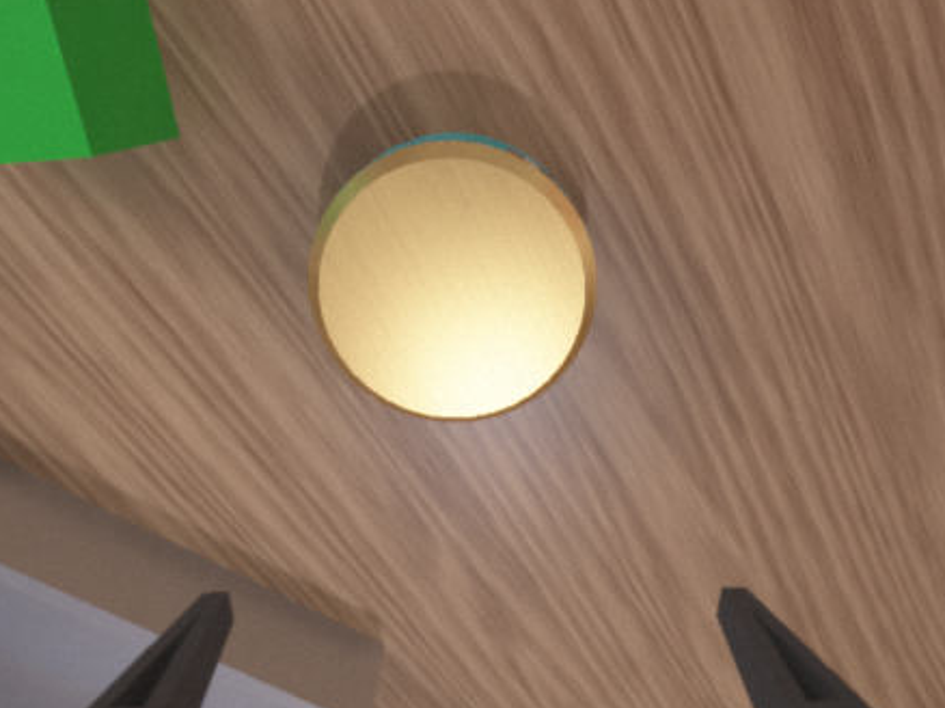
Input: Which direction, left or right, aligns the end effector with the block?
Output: left
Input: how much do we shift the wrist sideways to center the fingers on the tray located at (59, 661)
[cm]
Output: 18.5 centimeters left
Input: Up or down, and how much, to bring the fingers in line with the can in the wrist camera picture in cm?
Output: 0.9 centimeters up
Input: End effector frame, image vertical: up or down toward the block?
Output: up
